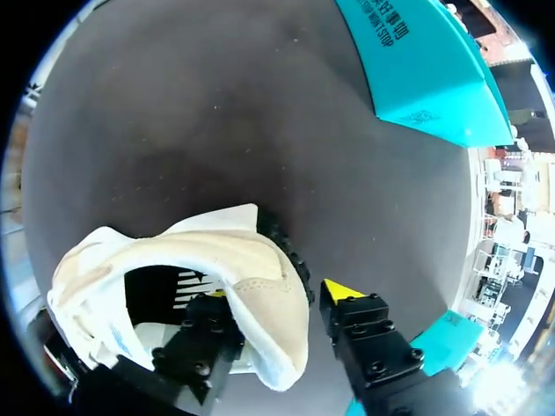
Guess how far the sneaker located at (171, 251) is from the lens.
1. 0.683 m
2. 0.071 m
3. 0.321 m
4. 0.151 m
2
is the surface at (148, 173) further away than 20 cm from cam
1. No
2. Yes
1
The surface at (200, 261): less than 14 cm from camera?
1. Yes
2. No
1
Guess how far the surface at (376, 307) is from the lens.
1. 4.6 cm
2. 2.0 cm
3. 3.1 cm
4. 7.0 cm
4
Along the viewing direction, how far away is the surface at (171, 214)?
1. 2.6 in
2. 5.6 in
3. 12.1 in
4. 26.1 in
2
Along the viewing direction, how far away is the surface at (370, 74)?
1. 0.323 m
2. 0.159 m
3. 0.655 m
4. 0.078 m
2
